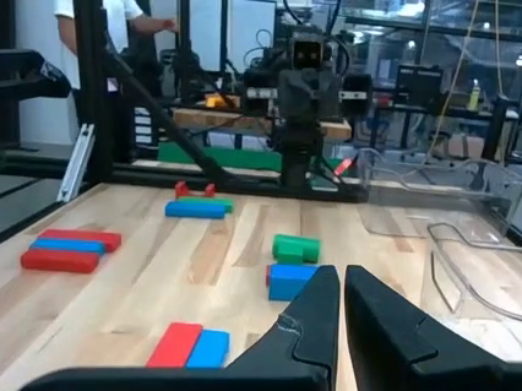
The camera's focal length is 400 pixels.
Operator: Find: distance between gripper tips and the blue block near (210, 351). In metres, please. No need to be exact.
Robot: Around 0.25 m to the blue block near (210, 351).
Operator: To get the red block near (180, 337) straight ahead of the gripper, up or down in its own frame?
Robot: It's down.
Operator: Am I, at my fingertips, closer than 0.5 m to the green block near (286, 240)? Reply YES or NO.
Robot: YES
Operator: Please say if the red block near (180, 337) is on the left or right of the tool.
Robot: Easy: left.
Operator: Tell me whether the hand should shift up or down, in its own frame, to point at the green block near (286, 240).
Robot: You'd move down.
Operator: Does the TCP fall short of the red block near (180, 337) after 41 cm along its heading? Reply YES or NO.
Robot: NO
